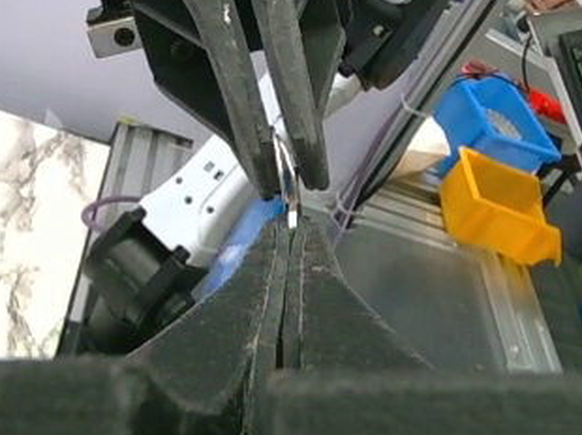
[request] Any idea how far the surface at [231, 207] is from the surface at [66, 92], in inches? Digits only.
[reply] 14.8
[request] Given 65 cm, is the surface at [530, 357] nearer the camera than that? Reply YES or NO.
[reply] NO
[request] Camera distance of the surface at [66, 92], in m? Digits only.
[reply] 0.842
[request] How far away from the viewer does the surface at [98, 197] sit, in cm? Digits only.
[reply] 78.7
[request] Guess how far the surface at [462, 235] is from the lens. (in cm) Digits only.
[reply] 102.3
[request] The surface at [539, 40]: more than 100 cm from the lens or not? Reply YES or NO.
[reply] NO
